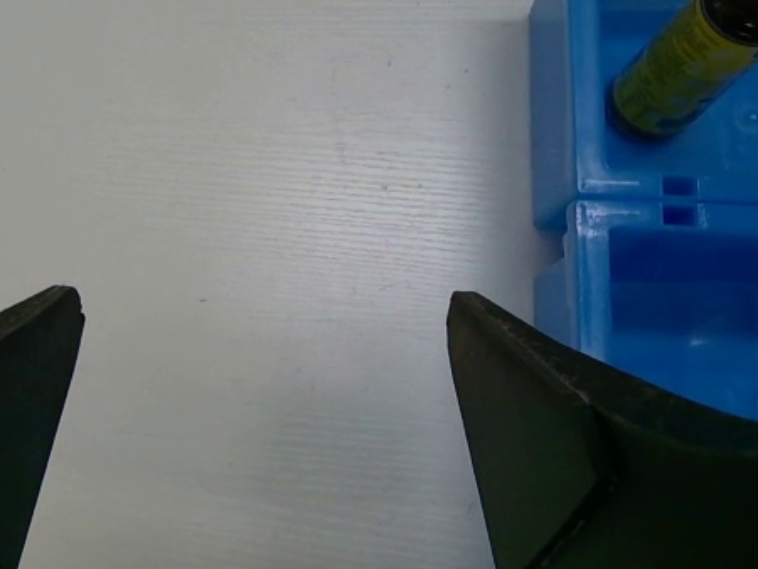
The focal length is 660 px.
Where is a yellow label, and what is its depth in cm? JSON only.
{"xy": [691, 63], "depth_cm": 27.5}
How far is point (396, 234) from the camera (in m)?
0.356
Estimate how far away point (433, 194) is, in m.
0.359
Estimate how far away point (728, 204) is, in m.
0.234
